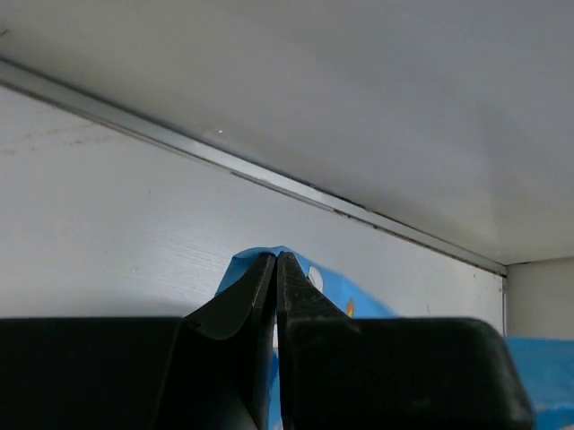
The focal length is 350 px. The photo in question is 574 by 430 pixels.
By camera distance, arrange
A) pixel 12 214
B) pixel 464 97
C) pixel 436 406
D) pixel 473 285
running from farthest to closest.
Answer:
pixel 473 285 > pixel 12 214 > pixel 464 97 > pixel 436 406

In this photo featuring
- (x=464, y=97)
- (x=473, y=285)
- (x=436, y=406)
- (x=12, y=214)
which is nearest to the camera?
(x=436, y=406)

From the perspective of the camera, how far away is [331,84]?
345 millimetres

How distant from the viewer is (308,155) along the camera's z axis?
0.49 meters

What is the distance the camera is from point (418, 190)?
1.796 feet

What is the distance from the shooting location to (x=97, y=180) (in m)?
0.41

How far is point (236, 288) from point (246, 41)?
0.27m

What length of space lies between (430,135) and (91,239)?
40.6cm

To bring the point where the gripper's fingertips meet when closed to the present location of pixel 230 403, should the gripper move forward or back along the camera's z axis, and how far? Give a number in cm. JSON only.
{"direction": "back", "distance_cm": 8.7}

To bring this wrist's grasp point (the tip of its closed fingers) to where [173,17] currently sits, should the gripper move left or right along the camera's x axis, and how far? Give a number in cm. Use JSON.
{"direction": "left", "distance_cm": 9.2}

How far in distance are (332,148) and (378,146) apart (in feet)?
0.20

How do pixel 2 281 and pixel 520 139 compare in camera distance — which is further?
pixel 520 139

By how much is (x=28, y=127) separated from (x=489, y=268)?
895mm

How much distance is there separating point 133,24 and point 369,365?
14.29 inches

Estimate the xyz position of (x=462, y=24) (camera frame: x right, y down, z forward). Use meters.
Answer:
(0.129, -0.146, 0.259)

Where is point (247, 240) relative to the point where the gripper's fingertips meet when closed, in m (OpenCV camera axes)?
(-0.053, 0.013, 0.351)

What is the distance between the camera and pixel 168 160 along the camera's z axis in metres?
0.46

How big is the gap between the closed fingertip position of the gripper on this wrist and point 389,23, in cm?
22.2

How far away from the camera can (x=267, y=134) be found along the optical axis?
1.494 ft

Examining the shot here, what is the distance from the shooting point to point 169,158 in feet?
1.51

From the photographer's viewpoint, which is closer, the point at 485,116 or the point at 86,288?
the point at 485,116

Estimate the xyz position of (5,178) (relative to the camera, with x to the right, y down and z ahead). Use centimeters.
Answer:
(-29.8, -4.3, 36.4)

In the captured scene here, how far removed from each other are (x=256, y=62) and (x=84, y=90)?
0.23 metres

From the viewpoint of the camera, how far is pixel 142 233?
427 millimetres

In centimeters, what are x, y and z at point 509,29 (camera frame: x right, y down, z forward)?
(16.3, -14.1, 25.6)

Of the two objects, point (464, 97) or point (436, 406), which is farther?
point (464, 97)

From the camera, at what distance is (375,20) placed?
26.7 centimetres
